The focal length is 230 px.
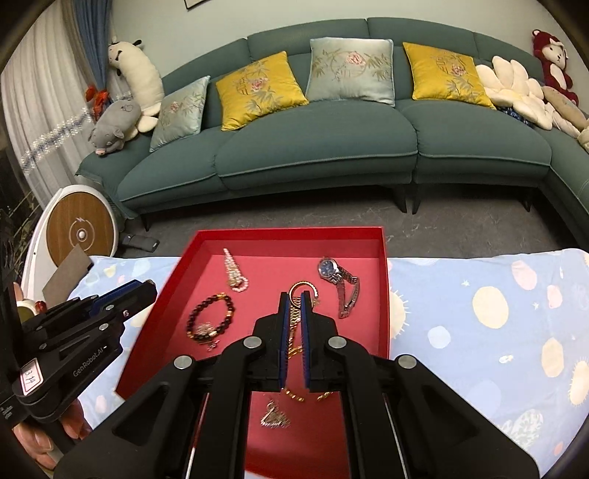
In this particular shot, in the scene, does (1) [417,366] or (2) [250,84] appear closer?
(1) [417,366]

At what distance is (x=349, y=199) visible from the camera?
99.8cm

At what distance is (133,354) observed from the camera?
173 millimetres

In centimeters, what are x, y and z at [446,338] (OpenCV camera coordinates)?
(14.6, 9.5, 16.7)

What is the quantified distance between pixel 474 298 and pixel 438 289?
0.05m

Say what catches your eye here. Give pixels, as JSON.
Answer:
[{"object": "small gold hoop", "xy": [312, 286]}, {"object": "dark bead bracelet", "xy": [229, 300]}]

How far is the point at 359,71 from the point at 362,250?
3.085ft

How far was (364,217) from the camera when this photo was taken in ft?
2.92

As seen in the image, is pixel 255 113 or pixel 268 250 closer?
pixel 268 250

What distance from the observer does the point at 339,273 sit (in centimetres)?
24.3

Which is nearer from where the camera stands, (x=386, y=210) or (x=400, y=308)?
(x=400, y=308)

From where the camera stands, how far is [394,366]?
0.07m

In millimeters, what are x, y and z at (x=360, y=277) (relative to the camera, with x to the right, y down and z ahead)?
(74, 43, 244)

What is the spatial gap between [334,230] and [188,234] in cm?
104.0

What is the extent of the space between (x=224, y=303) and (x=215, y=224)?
90.5cm

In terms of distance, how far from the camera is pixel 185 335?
0.764 feet

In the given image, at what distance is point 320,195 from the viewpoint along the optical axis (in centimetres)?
106.3

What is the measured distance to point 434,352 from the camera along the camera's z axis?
0.16m
